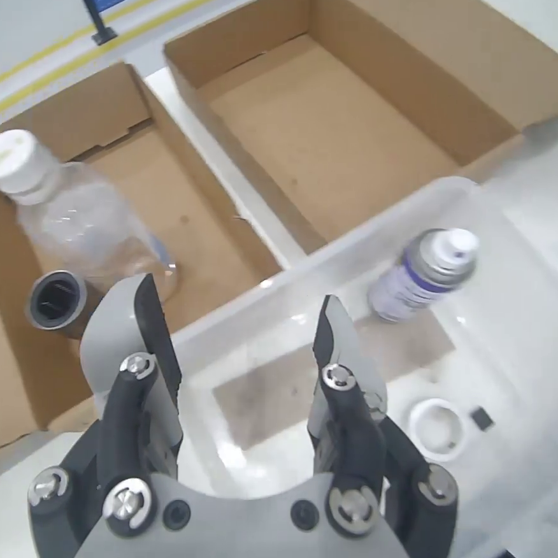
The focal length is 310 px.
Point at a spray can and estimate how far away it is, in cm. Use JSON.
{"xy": [437, 261], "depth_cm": 19.0}
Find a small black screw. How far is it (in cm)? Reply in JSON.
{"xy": [304, 511], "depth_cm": 6.1}
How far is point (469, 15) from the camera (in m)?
0.39
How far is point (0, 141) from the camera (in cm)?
14.2
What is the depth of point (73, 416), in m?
0.22
